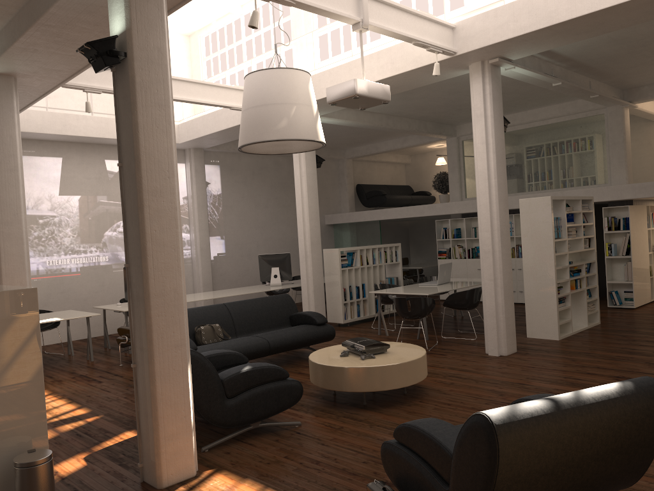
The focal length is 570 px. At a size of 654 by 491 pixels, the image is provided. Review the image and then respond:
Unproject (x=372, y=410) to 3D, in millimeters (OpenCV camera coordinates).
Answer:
(567, 2071, 7133)

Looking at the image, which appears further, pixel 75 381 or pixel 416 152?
pixel 416 152

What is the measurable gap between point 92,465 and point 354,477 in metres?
2.78

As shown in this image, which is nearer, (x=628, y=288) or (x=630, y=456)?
(x=630, y=456)

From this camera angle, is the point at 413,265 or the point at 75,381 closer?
the point at 75,381

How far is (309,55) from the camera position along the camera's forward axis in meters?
13.1

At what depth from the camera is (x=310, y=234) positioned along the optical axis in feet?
42.6

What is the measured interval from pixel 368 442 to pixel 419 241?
17.9 m

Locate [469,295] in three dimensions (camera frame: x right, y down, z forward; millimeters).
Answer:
(2815, 993, 11219)

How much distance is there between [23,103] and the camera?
409 inches

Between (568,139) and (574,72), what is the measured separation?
11.5 ft

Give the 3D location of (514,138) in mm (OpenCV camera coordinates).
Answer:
(5354, -3056, 16177)

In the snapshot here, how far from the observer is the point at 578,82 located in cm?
1203

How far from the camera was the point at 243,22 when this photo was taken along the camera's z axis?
49.2 ft

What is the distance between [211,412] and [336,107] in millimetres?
8068

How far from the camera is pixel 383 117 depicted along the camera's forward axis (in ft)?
49.0

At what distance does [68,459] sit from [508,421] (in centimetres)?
493

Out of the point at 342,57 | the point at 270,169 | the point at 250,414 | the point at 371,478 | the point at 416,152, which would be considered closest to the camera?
the point at 371,478

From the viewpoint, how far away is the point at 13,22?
7381mm

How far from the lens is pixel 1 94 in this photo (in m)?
8.67

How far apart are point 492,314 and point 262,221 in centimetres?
1029

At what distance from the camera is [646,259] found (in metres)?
14.2

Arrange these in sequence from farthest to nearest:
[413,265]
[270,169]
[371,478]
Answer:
[413,265] → [270,169] → [371,478]
